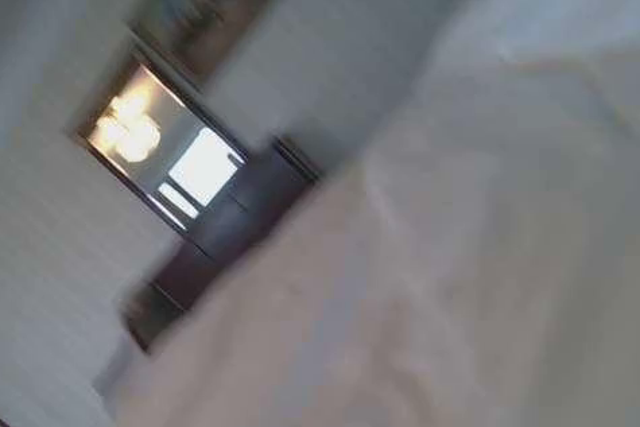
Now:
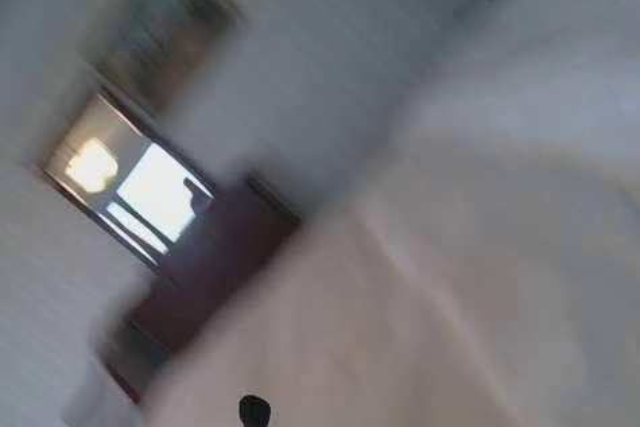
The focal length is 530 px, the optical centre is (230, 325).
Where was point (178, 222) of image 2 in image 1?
[212, 190]
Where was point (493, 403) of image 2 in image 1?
[399, 296]
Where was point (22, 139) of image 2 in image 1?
[65, 106]
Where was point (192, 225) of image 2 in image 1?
[222, 191]
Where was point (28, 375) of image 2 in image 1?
[63, 340]
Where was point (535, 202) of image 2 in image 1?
[502, 108]
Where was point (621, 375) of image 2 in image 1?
[509, 239]
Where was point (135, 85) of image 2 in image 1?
[176, 53]
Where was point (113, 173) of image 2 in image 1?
[156, 143]
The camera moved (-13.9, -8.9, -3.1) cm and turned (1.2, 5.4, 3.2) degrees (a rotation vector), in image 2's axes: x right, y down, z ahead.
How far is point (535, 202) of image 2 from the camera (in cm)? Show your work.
In image 1: (502, 108)
Lens distortion: small
With the camera's turn undone = (502, 108) rotated by (-1.2, -5.4, -3.2) degrees = (428, 117)
Parallax in x = 428 − 535 = -107 px
Pixels from centre = 428 − 230 = 198 px
Depth = (focal length × move right − pixels from centre × move ahead) / parallax = (530 × (-13.9) − 198 × (-3.1)) / (-107) = (-7367 − (-613.8)) / (-107) = -6753.2 / (-107) = 63.1 cm
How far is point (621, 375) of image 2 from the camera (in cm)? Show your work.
In image 1: (509, 239)
Lens distortion: small
With the camera's turn undone = (509, 239) rotated by (-1.2, -5.4, -3.2) degrees = (443, 240)
Parallax in x = 443 − 621 = -178 px
Pixels from centre = 443 − 230 = 213 px
Depth = (focal length × move right − pixels from centre × move ahead) / parallax = (530 × (-13.9) − 213 × (-3.1)) / (-178) = (-7367 − (-660.3)) / (-178) = -6706.7 / (-178) = 37.7 cm
